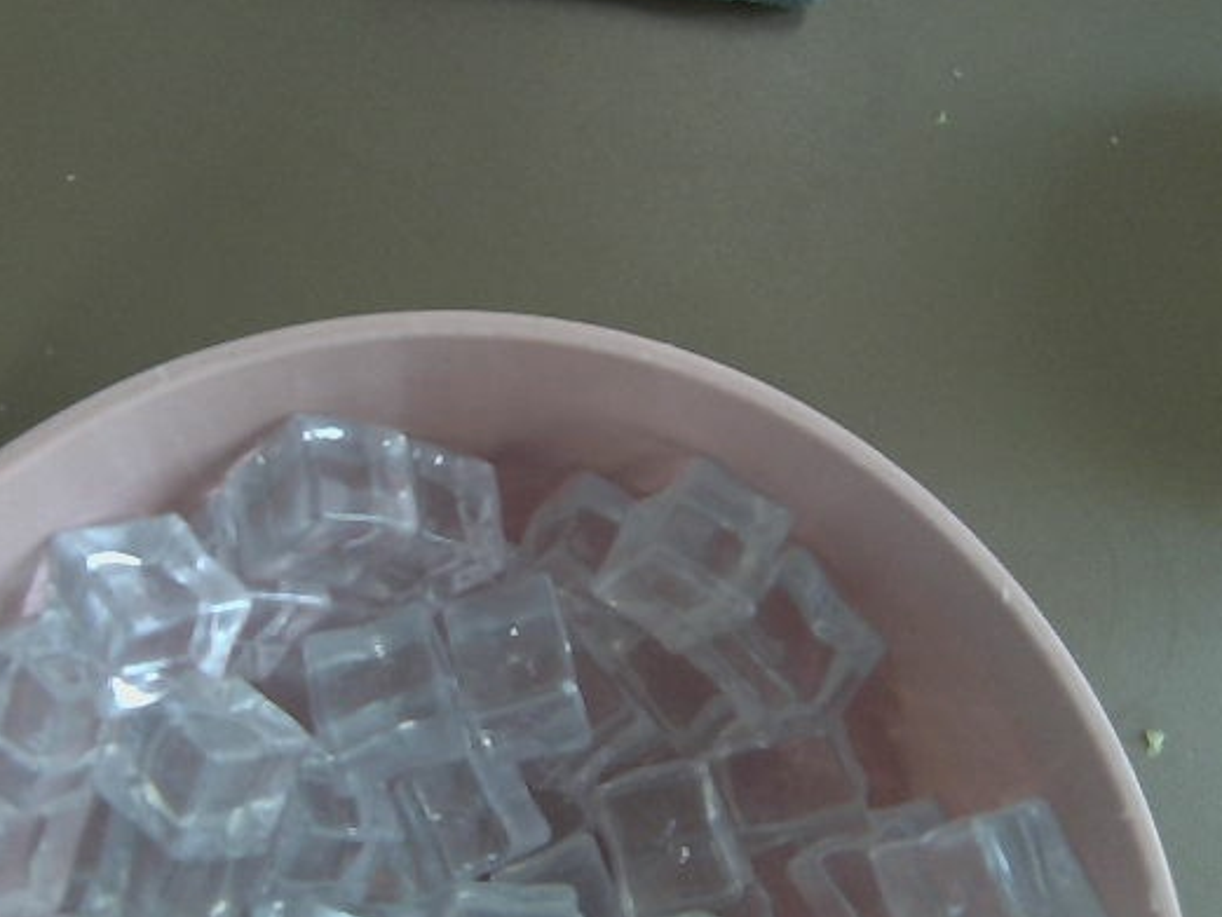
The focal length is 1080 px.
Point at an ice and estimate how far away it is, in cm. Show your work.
Pixel: (507, 634)
Endpoints: (493, 586), (534, 755)
Span in the image = sqrt((534 - 493)^2 + (755 - 586)^2) = 174 px
Real span ≈ 3.1 cm
Distance = focal length * real span / span in the image = 1080 * 3.1 / 174 = 19.2 cm
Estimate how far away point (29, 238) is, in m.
0.243
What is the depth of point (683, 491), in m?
0.180
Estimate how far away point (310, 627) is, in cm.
18.7
